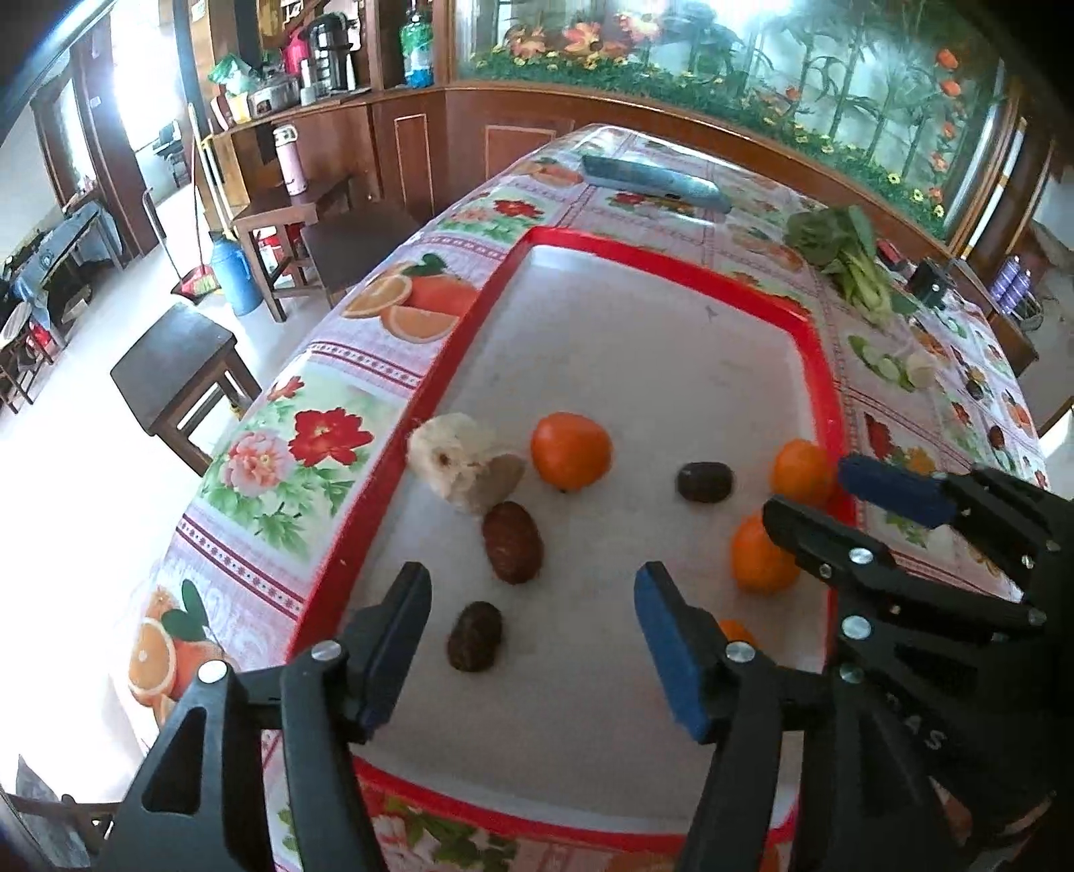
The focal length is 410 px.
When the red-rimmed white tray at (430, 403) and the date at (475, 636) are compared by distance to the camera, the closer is the date.
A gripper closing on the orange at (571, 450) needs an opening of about 1.4 inches.
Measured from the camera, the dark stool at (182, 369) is 22.2 inches away.
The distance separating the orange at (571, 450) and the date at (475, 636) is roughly 3.0 inches.
